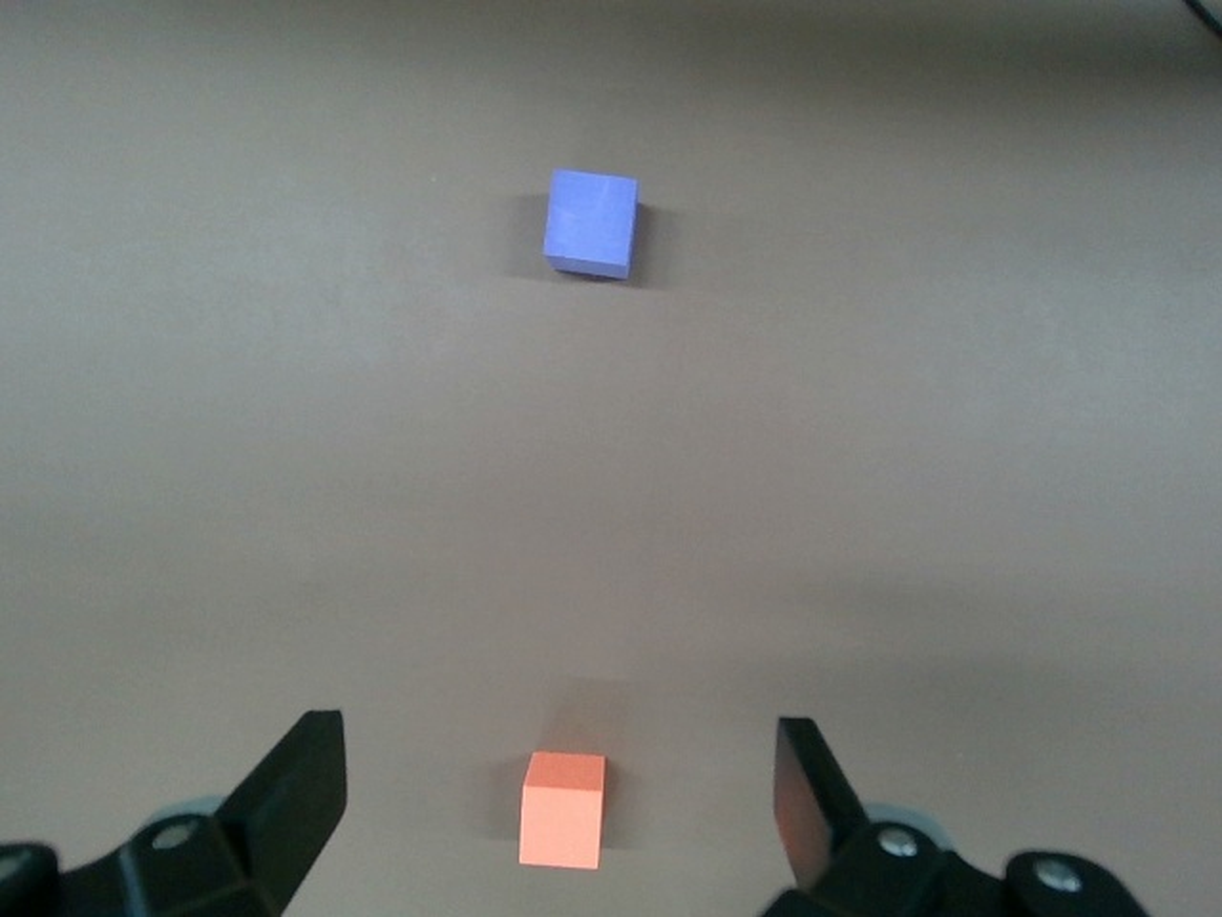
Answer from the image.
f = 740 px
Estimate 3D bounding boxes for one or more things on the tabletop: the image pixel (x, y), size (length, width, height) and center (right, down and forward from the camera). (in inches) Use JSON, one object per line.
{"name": "orange cube", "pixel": [562, 810], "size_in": [2.8, 2.3, 2.2], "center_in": [-1.4, 10.8, 23.0]}

